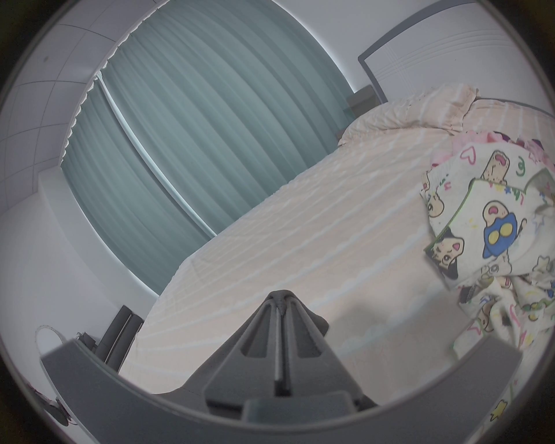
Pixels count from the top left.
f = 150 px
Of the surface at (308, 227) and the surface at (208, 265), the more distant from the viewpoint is the surface at (208, 265).
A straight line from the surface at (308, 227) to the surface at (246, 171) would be ninety-seven centimetres long.
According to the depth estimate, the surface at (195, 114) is ninety-five centimetres from the camera.
